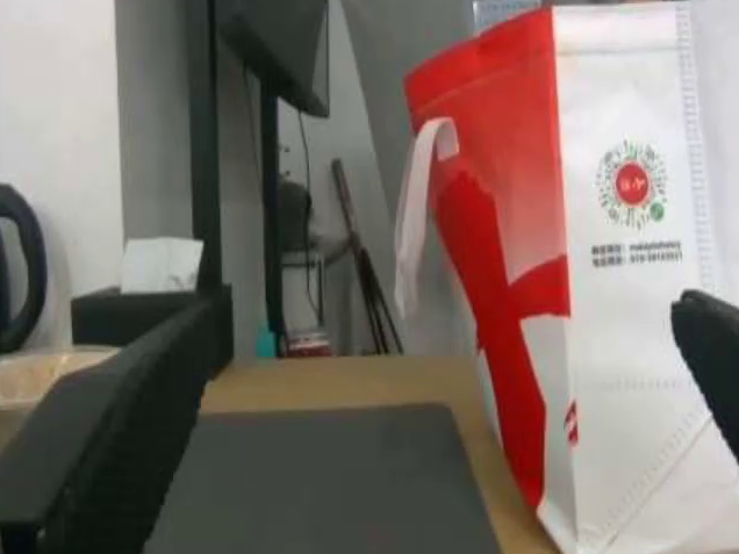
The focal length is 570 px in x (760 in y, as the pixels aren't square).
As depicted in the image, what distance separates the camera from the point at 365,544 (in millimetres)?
428

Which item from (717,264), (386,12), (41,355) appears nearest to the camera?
(717,264)

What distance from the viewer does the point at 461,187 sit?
424 mm

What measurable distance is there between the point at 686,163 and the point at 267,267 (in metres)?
1.367

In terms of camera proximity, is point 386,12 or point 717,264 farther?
point 386,12

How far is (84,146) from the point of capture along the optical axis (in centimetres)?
92.1

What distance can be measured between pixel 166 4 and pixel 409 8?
0.877 meters

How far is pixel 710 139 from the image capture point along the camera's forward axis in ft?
1.169

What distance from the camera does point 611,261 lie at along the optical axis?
362mm

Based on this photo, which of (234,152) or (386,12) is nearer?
(234,152)

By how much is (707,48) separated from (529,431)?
233 millimetres

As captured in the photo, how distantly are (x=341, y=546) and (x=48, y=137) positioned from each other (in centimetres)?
77.4

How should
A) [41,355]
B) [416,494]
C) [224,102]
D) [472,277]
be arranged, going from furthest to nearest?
[224,102]
[41,355]
[416,494]
[472,277]

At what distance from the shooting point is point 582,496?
0.374 meters

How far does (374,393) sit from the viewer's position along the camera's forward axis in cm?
79.7

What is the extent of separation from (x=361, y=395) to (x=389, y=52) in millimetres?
1262

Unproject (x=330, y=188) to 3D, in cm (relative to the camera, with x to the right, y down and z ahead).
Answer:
(-20.1, -36.5, 306.8)

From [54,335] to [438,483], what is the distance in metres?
0.728

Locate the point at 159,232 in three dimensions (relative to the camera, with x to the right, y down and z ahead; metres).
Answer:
(-0.388, -0.062, 1.057)

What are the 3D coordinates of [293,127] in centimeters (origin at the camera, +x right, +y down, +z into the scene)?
(-37.4, -57.0, 282.2)

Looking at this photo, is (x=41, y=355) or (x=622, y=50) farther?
(x=41, y=355)

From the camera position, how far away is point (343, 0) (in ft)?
6.140

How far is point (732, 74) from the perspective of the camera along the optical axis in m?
0.352
